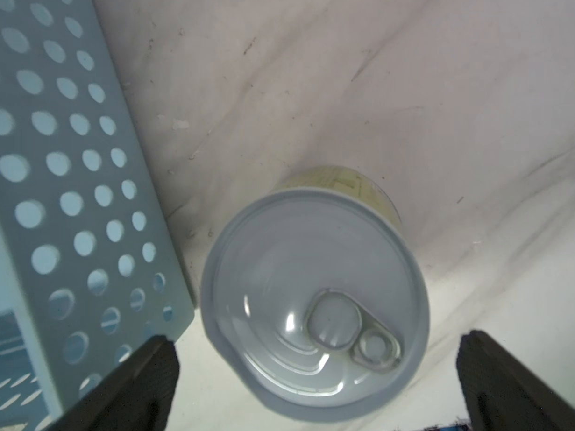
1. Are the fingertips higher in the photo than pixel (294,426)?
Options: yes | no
yes
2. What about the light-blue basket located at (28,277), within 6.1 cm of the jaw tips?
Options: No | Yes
No
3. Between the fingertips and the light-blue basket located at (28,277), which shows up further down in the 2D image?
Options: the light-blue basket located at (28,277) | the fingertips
the fingertips
